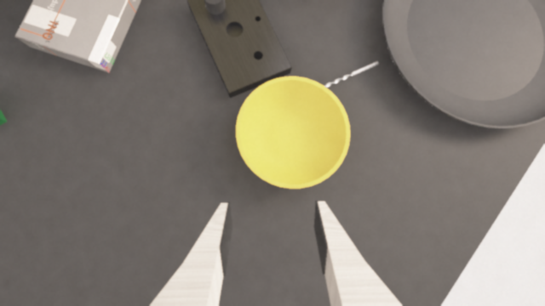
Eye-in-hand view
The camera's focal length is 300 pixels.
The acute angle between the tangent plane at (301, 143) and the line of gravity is 90°.
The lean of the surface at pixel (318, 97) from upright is 30°.
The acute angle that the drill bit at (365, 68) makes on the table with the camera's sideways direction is 26°.
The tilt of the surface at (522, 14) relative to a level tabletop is 0°.
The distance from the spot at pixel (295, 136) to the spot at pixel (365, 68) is 0.09 m.
